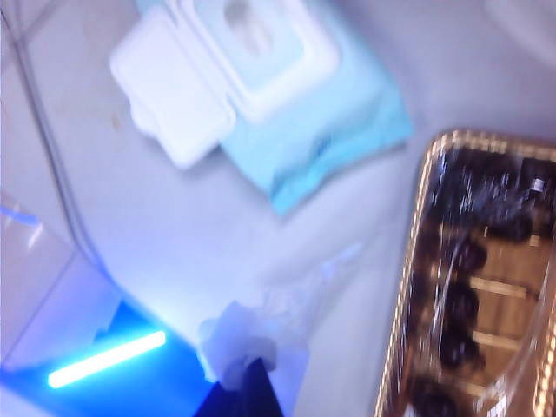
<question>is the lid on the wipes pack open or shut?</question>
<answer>it's open</answer>
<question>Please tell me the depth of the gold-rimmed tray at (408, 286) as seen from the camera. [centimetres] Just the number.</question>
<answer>27.7</answer>
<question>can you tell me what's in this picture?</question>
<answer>a blurry view of a pale surface with a light blue pack of wipes, a gold-rimmed tray holding dark round things under clear plastic, and a glowing blue light bar in the lower left.</answer>
